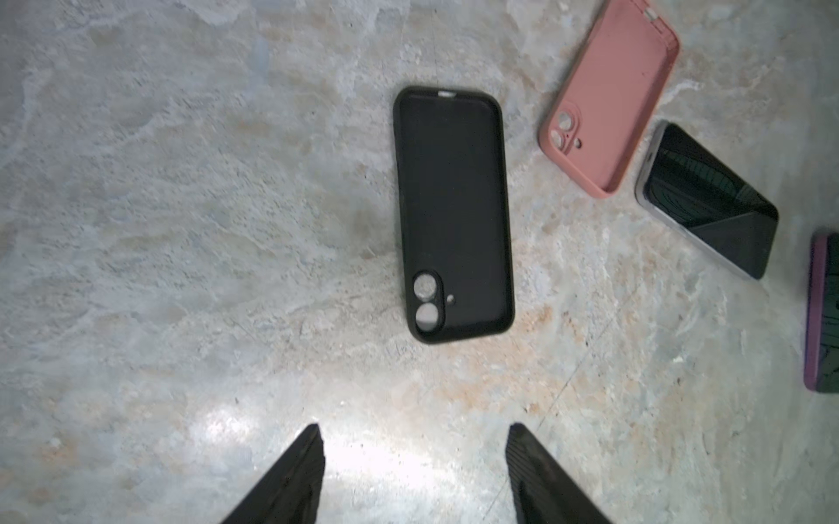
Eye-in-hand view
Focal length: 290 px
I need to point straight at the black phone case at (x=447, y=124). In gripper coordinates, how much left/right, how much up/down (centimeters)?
right: 2.5 and up: 8.1
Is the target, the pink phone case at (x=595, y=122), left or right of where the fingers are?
right
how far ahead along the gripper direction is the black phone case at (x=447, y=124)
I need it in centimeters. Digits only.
15.1
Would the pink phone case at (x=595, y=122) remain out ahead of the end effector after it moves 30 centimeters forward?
Nope
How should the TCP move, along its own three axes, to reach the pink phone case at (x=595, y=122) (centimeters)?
right: 14.3, up: 8.1 and forward: 18.4
